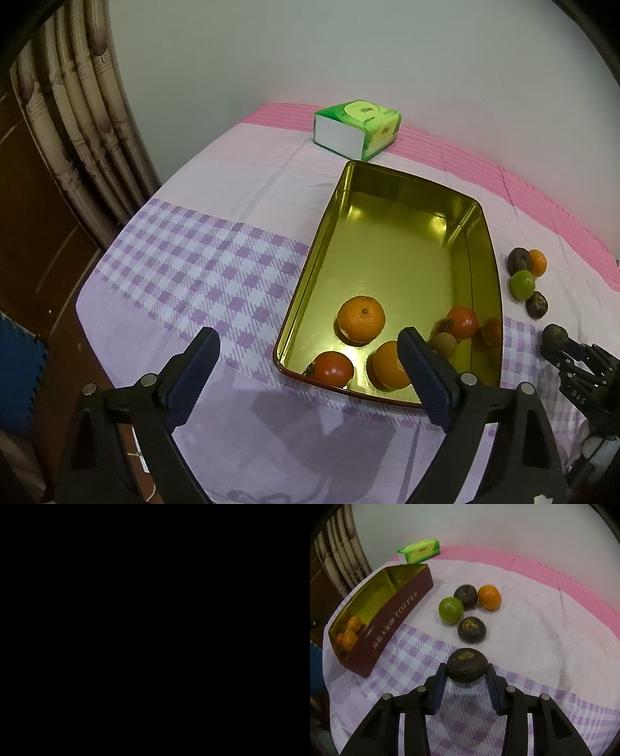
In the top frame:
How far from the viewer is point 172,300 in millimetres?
208

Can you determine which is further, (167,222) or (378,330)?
(167,222)

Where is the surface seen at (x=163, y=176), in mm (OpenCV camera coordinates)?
(-669, -400, 905)

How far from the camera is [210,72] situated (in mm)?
455

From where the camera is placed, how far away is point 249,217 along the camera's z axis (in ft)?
0.876

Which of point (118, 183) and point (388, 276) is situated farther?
point (118, 183)

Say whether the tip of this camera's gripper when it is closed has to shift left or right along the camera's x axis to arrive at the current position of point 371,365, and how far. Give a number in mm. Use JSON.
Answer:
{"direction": "right", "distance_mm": 52}

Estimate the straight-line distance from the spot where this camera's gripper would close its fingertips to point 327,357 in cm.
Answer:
4.7

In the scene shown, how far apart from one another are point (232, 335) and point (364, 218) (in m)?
0.189

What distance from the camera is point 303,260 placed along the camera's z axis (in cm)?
23.5

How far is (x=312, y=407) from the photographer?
0.535 feet

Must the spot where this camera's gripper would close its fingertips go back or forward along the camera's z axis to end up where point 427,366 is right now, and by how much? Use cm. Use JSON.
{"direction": "back", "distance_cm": 5.5}

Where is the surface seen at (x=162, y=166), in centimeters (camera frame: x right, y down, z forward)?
(-64.2, -42.5, 84.6)

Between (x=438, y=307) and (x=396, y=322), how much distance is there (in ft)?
0.167

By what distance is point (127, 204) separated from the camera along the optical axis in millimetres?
804

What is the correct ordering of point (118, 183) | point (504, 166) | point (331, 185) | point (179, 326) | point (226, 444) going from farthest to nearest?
1. point (118, 183)
2. point (504, 166)
3. point (331, 185)
4. point (179, 326)
5. point (226, 444)

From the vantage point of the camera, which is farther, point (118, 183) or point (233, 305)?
point (118, 183)

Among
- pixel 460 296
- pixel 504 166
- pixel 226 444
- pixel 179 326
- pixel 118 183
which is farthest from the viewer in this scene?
pixel 118 183

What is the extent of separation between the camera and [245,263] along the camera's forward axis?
23.2cm

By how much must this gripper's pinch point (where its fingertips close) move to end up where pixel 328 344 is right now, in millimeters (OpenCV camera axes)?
(17, 33, 61)

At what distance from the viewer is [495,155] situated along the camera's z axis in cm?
37.5

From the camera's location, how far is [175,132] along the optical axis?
67.1 centimetres

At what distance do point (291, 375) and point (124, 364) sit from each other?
0.578 ft

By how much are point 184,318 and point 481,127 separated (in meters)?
0.612

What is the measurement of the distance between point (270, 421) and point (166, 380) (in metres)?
0.124

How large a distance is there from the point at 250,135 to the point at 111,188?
2.538ft

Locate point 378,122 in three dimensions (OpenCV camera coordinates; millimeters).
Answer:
(105, -210, 305)
